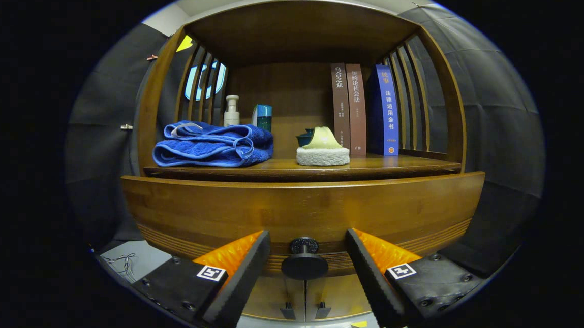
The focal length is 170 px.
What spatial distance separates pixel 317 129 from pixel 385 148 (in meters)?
0.200

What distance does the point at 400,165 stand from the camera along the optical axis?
18.3 cm

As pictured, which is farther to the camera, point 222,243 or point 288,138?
point 288,138

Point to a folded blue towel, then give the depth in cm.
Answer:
(212, 151), 19.9 cm

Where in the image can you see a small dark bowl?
(305, 137)

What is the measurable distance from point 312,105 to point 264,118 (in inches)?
7.39

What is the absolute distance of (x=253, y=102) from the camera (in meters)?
0.501

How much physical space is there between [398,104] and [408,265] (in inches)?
16.78

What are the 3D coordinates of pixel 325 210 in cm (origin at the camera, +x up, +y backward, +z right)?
(-4.6, -13.6, 2.8)

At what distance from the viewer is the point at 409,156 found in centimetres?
31.9

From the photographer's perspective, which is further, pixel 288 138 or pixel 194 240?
pixel 288 138

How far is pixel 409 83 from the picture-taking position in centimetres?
28.2

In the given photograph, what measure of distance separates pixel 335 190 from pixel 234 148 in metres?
0.127

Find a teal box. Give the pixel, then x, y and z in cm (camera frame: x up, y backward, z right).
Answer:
(264, 117), at (13.0, -38.4, -6.9)

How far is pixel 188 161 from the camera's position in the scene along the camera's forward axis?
0.201 m

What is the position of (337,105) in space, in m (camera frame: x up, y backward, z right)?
(0.153, -0.345, 0.099)

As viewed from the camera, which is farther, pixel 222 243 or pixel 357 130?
pixel 357 130

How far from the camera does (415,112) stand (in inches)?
11.33

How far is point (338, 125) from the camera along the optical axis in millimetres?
352

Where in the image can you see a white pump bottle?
(232,111)

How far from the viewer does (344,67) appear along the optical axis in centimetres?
32.7
